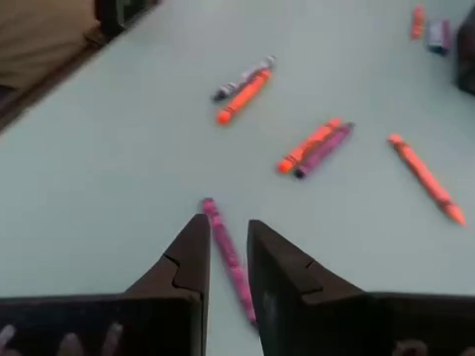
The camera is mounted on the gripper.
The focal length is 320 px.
Question: Suppose the orange crayon located at (429,183) gets flicked horizontally so it leaves the picture as soon as possible. Does it go right or left?
Answer: right

Question: In pixel coordinates with the origin at the top-left and y increasing downward, which has the larger y value: the thin purple-pink wax crayon located at (327,147) or the pink crayon located at (223,232)?
Answer: the pink crayon

Question: Which way should a wrist camera swing, left or right, to re-center its view from the thin purple-pink wax crayon located at (327,147) to the orange crayon located at (429,183)?
Answer: right

Question: If someone at the camera is told to take the rightmost of the two, which do they pick, the thin purple-pink wax crayon located at (327,147) or the pink crayon located at (223,232)?
Answer: the thin purple-pink wax crayon

Question: Reading the photo as a north-up map, which of the thin purple-pink wax crayon located at (327,147) or the pink crayon located at (223,232) would you reach first when walking in from its southern edge?
Answer: the pink crayon

